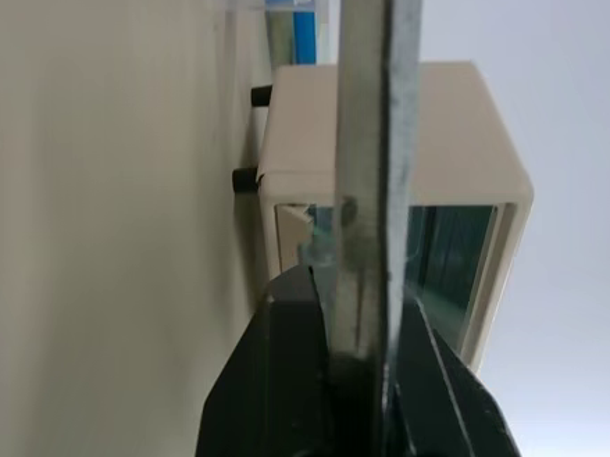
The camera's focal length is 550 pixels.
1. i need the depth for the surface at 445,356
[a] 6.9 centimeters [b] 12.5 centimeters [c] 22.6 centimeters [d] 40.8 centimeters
a
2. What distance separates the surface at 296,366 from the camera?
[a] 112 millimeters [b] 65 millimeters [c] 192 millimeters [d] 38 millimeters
b
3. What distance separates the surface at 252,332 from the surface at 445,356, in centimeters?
2.5 centimeters
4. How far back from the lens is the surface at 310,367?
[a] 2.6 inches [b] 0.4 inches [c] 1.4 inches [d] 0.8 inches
a
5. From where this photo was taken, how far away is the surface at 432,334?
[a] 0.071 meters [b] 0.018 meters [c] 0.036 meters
a
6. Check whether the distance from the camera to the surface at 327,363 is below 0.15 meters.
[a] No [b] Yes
b
